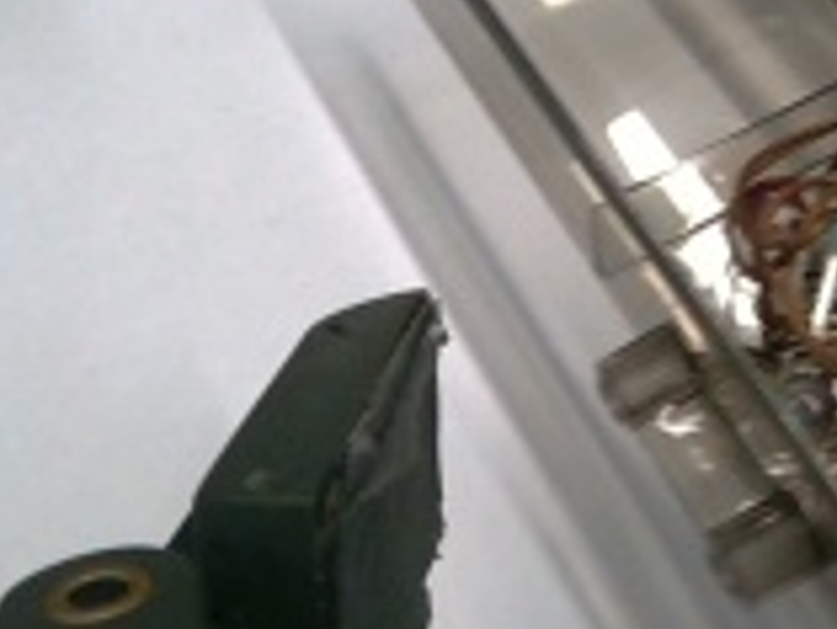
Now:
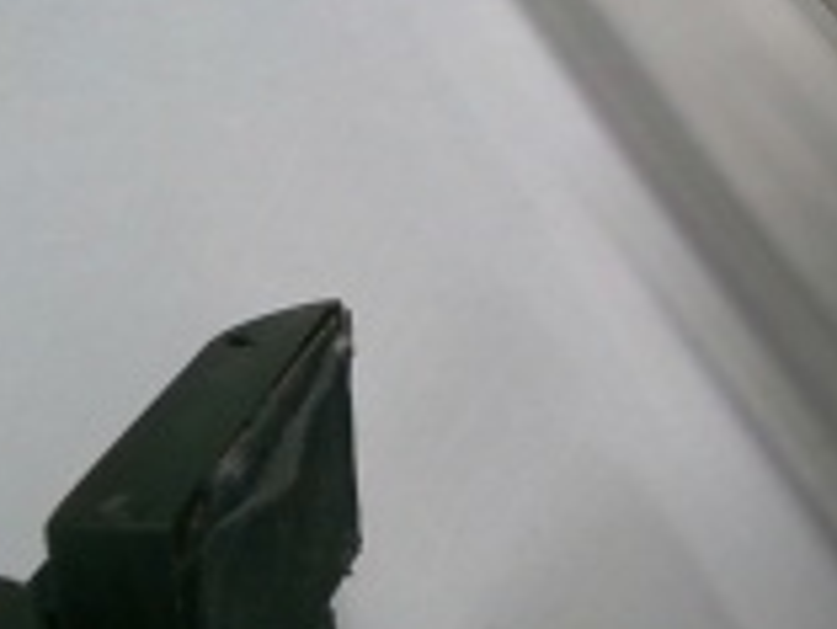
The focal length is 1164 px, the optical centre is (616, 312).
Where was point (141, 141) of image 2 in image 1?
[165, 272]
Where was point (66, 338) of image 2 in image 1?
[112, 443]
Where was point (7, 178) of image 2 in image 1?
[56, 306]
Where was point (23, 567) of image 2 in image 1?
out of view
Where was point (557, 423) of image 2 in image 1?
[505, 510]
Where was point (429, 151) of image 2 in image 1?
[401, 281]
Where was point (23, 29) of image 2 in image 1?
[62, 172]
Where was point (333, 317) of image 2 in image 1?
on the gripper
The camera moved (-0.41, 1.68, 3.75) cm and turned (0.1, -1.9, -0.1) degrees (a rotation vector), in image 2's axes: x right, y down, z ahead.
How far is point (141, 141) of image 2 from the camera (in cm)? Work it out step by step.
Same point in image 1: (165, 272)
Lens distortion: small
With the camera's turn undone = (165, 272) rotated by (-0.1, 1.9, 0.1) degrees = (209, 274)
Shift in y = 274 − 141 = 133 px
Pixels from centre = 274 − 312 = -38 px
Depth = (focal length × move down − pixels from centre × move ahead) ÷ shift = (1164 × 1.68 − (-38) × 3.75) ÷ 133 = (1955.52 − (-142.5)) ÷ 133 = 2098.02 ÷ 133 = 15.8 cm
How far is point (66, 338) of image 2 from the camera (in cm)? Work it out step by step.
Same point in image 1: (112, 443)
Lens distortion: small
With the camera's turn undone = (112, 443) rotated by (-0.1, 1.9, 0.1) degrees = (157, 442)
Shift in y = 442 − 338 = 104 px
Pixels from centre = 442 − 312 = 130 px
Depth = (focal length × move down − pixels from centre × move ahead) ÷ shift = (1164 × 1.68 − 130 × 3.75) ÷ 104 = (1955.52 − 487.5) ÷ 104 = 1468.02 ÷ 104 = 14.1 cm
